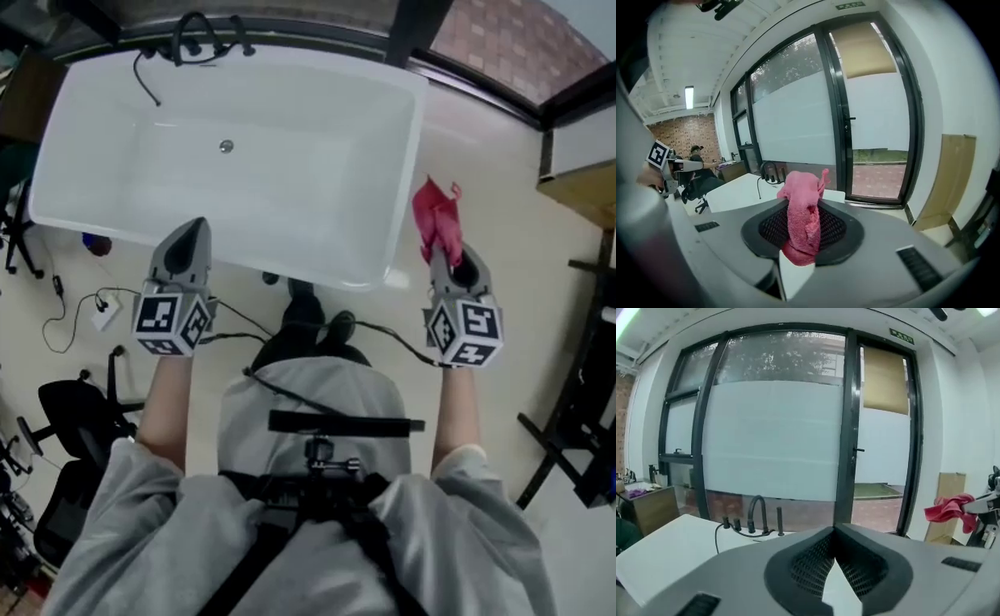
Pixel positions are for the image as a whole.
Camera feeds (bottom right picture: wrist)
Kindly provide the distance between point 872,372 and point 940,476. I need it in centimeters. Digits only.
133.2

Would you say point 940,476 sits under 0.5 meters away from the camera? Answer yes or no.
no

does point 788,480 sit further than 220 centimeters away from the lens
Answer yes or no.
no

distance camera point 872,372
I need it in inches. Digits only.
41.6

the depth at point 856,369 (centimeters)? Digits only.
104.3

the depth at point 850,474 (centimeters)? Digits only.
113.4

